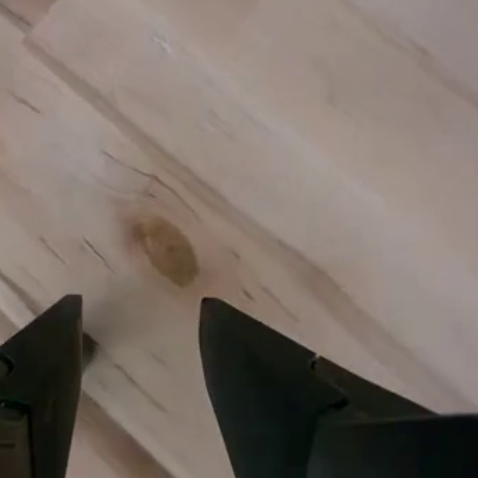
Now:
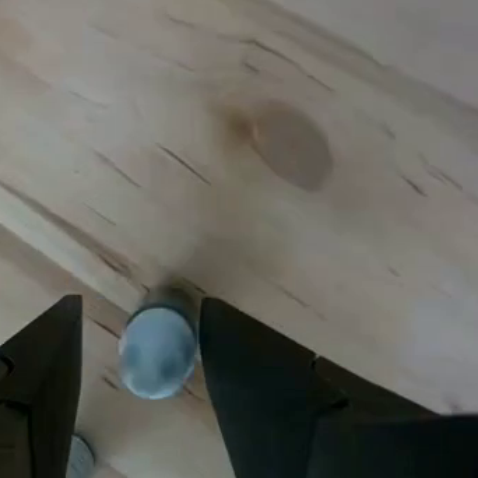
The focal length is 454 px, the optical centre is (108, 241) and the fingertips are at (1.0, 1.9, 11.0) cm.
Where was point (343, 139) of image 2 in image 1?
[204, 253]
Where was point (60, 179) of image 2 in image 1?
[7, 247]
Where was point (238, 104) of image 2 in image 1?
[138, 218]
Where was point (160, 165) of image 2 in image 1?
[80, 251]
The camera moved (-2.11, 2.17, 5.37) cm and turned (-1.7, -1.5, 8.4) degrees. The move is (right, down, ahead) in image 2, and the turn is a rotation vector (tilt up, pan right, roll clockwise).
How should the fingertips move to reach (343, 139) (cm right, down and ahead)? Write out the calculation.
Same point in image 1: (204, 253)
Lens distortion: small
Without the rotation = (204, 253) rotated by (1.7, 1.5, -8.4) degrees = (216, 224)
Disparity in x = 216 - 343 = -127 px
Pixels from centre = 216 - 108 = 108 px
Depth = (focal length * move right - pixels from centre * move ahead) / disparity = (454 * (-2.11) - 108 * 5.37) / (-127) = (-957.94 - 579.96) / (-127) = -1537.9 / (-127) = 12.1 cm
Right of the camera = (x - centre x) * depth / focal length = (343 - 108) * 12.1 / 454 = 6.3 cm
Down from the camera = (y - centre y) * depth / focal length = (139 - 241) * 12.1 / 454 = -2.7 cm
Offset = (right, down, depth) - fingertips = (6.3, -2.7, 12.1) - (1.0, 1.9, 11.0) = (5.3, -4.6, 1.1) cm
Between the fingers? no
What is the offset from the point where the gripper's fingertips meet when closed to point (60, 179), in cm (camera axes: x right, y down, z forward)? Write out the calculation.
Same point in image 1: (7, 247)
Lens distortion: small
Without the rotation = (7, 247) rotated by (1.7, 1.5, -8.4) degrees = (20, 247)
Disparity in y = 247 - 179 = 68 px
Pixels from centre = 247 - 241 = 6 px
Depth = (focal length * move down - pixels from centre * move ahead) / disparity = (454 * 2.17 - 6 * 5.37) / 68 = (985.18 - 32.22) / 68 = 952.96 / 68 = 14.0 cm
Right of the camera = (x - centre x) * depth / focal length = (60 - 108) * 14.0 / 454 = -1.5 cm
Down from the camera = (y - centre y) * depth / focal length = (179 - 241) * 14.0 / 454 = -1.9 cm
Offset = (right, down, depth) - fingertips = (-1.5, -1.9, 14.0) - (1.0, 1.9, 11.0) = (-2.5, -3.8, 3.0) cm
Between the fingers? no
